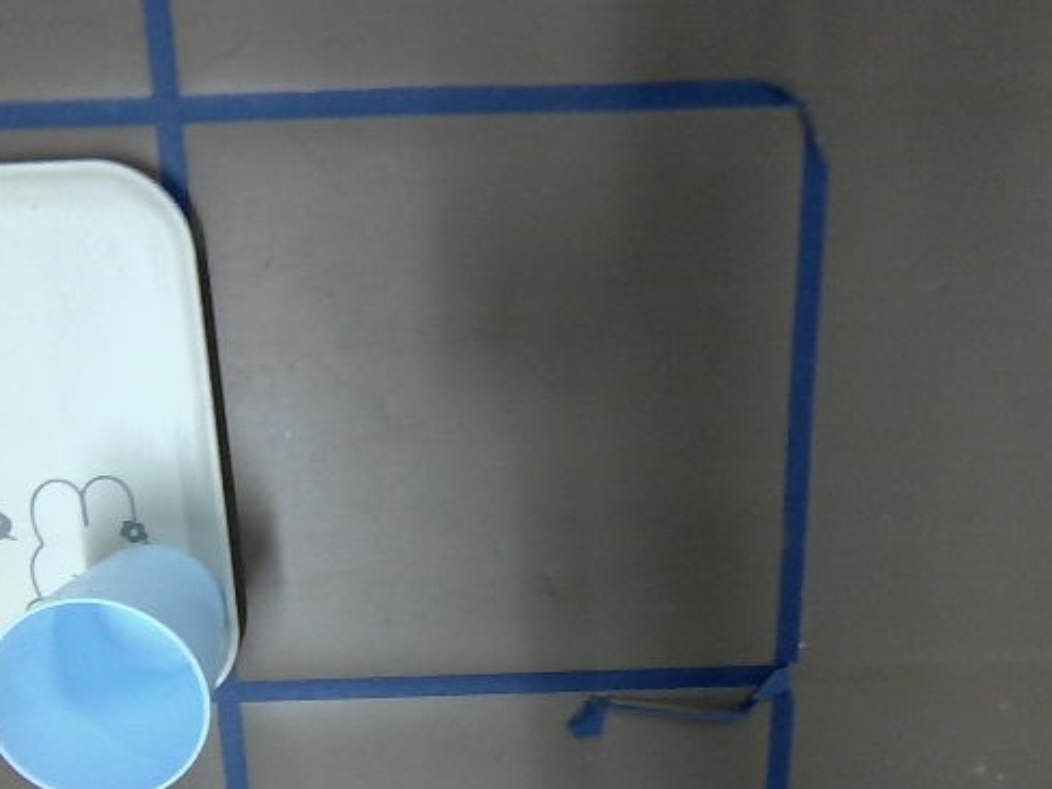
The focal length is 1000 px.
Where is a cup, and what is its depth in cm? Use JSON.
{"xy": [96, 684], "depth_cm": 39.0}
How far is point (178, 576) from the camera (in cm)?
38.1
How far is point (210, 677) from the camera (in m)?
0.342
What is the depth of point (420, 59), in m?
0.363
